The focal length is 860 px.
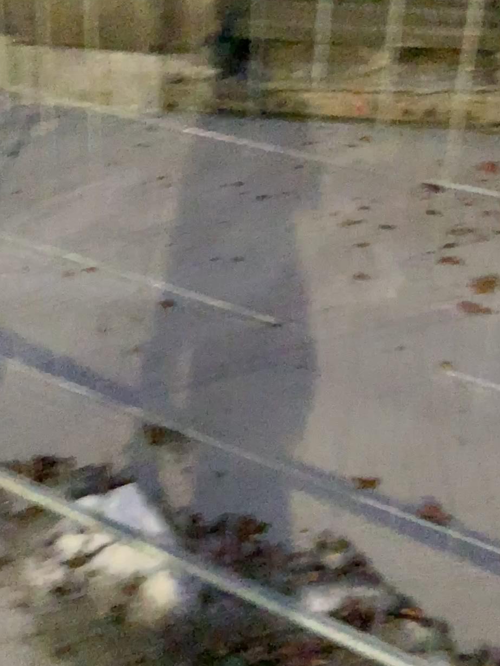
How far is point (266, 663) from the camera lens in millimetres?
1838

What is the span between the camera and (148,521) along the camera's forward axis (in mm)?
2205

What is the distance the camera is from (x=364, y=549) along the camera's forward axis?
218 cm

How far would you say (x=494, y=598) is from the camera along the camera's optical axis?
203 cm

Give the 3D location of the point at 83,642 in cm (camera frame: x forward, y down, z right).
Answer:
(187, 66, -35)

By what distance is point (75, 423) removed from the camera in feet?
8.85

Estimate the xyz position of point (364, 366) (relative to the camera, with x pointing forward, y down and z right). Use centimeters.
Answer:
(308, 12, 41)

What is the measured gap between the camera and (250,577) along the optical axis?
2.03 metres

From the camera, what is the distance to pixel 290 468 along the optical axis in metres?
2.49

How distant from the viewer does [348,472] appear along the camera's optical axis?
248cm

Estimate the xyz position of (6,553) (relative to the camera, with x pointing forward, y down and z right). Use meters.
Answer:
(2.12, 0.53, -0.59)

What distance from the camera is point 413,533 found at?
7.37 ft
